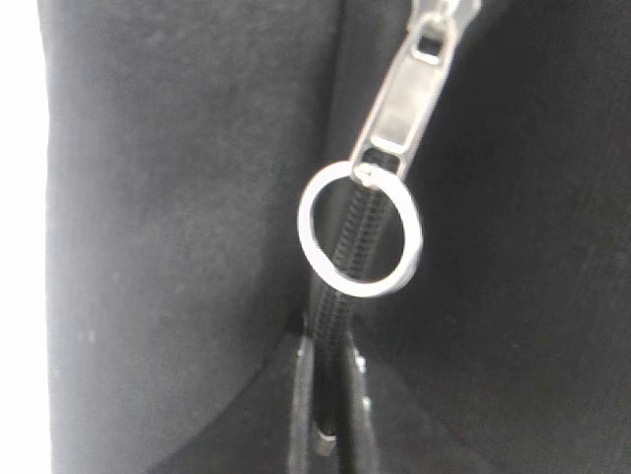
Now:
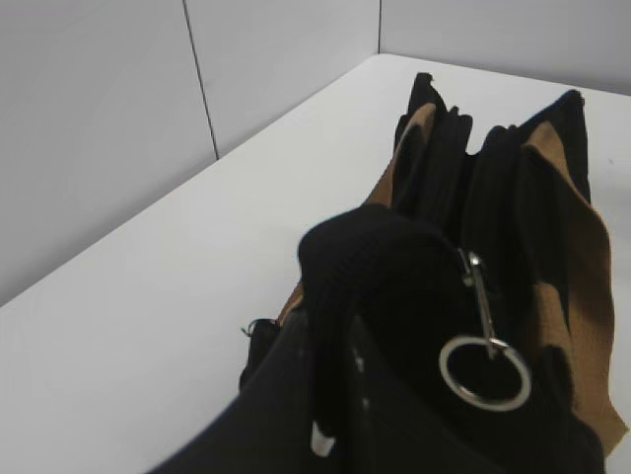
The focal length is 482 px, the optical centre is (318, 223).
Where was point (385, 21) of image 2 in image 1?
out of view
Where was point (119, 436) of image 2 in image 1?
out of view
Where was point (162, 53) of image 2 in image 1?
out of view
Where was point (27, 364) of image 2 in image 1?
out of view
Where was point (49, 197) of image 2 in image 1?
out of view
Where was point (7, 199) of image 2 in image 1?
out of view
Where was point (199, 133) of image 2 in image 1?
out of view
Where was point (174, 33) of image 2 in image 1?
out of view
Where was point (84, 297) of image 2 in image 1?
out of view
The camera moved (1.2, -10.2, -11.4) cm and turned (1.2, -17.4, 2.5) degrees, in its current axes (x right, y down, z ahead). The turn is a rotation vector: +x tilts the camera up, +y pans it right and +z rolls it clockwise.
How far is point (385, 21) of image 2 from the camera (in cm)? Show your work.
Match in image 1: out of view, so can't triangulate
Estimated depth ≈ 86.1 cm
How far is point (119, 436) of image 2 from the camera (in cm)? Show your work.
Match in image 1: out of view, so can't triangulate
Estimated depth ≈ 33.4 cm
